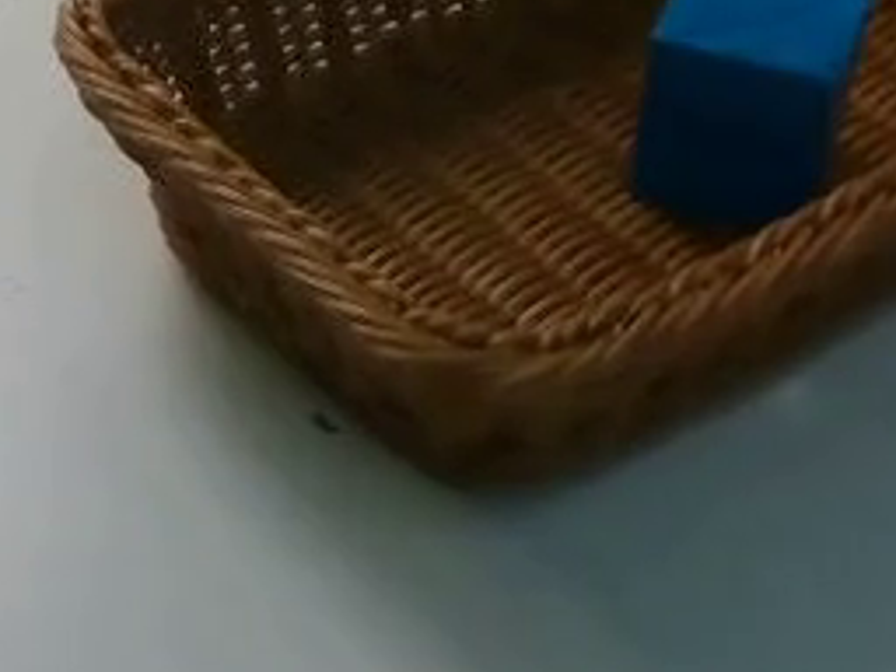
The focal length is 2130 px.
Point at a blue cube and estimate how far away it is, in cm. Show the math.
Pixel: (761, 33)
Opposite edges: (648, 68), (842, 116)
Size in the image = sqrt((842 - 648)^2 + (116 - 68)^2) = 200 px
Real size: about 4.8 cm
Depth = focal length * real size / size in the image = 2130 * 4.8 / 200 = 51.1 cm
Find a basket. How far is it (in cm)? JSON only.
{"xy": [372, 78], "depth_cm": 59.9}
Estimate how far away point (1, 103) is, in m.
0.616
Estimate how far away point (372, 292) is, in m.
0.459
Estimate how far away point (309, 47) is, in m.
0.582
